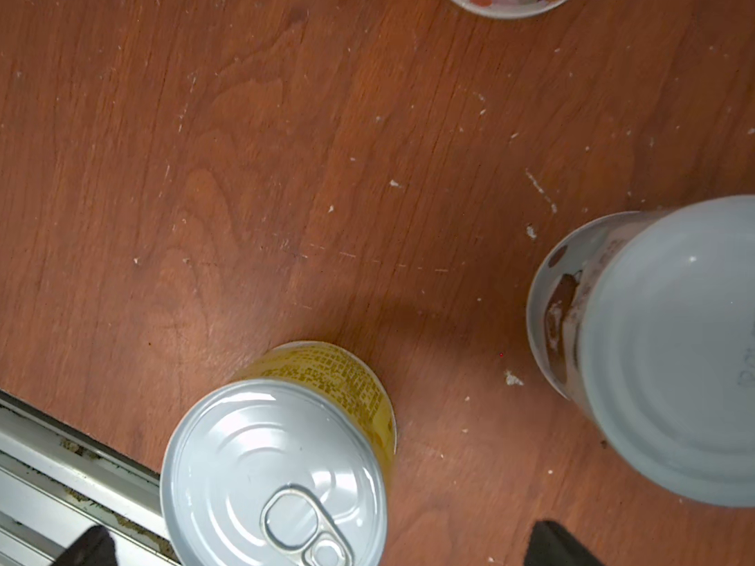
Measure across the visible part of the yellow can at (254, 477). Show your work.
Physical size ~ 7.3 cm
Edge pixels: (162, 467), (385, 493)
Apparent size = sqrt((385 - 162)**2 + (493 - 467)**2) = 225 px
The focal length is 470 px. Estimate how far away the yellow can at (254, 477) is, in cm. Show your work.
Distance = focal length * physical size / apparent size = 470 * 7.3 / 225 = 15.2 cm
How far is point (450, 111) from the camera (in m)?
0.19
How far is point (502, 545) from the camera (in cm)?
19.5
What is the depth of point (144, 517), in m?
0.23
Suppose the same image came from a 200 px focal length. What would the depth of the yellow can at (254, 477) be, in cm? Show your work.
Distance = focal length * physical size / apparent size = 200 * 7.3 / 225 = 6.5 cm
